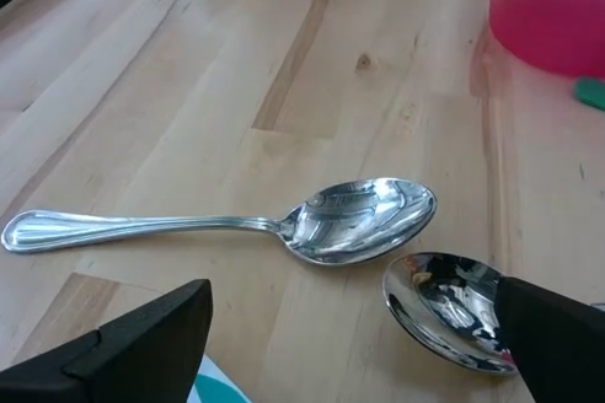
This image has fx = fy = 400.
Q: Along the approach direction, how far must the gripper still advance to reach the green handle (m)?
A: approximately 0.124 m
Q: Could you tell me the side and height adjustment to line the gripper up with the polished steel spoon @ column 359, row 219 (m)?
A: 0.006 m right and 0.005 m up
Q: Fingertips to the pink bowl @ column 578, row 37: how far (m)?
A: approximately 0.179 m
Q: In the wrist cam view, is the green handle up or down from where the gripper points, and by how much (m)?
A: 0.049 m up
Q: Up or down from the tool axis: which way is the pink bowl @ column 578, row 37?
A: up
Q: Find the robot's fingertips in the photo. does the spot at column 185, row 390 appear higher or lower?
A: lower
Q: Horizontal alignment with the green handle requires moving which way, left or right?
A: right
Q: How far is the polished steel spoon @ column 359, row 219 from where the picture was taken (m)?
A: approximately 0.153 m
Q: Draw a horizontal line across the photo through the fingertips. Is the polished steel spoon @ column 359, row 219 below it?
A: no
